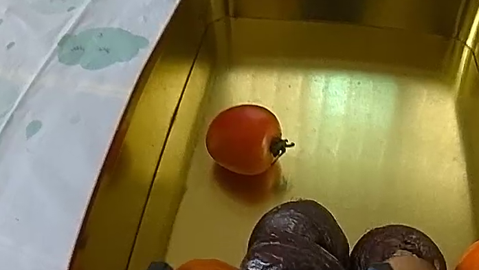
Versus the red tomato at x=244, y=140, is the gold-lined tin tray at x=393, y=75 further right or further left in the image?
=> Right
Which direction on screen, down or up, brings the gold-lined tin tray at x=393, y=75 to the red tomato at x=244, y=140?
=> Down
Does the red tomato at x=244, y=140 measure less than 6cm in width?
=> Yep
